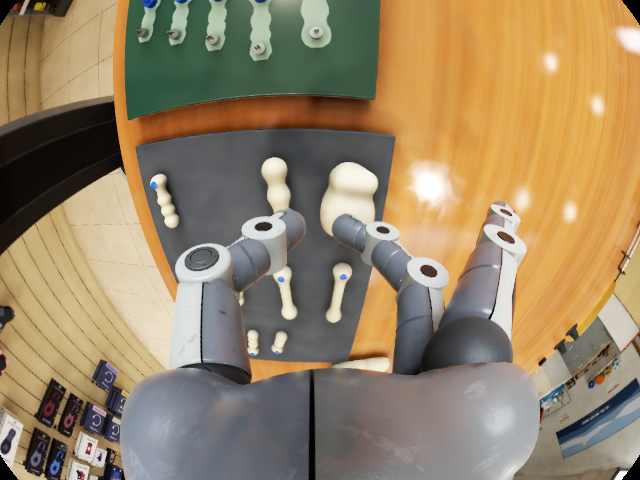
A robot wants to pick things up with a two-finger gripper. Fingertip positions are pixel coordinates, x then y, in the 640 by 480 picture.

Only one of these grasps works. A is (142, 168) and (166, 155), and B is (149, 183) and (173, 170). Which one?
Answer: B

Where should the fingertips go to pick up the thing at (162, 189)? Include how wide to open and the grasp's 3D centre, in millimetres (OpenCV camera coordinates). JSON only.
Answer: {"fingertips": [[147, 191], [191, 207]], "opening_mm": 60, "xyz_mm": [-165, -44, 213]}

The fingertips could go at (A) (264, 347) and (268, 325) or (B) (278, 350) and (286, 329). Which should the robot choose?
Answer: B

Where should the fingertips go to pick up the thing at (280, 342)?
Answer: [[269, 337], [289, 342]]

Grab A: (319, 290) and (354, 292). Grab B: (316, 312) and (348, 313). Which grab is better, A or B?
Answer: A

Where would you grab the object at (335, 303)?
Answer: [[324, 290], [350, 291]]

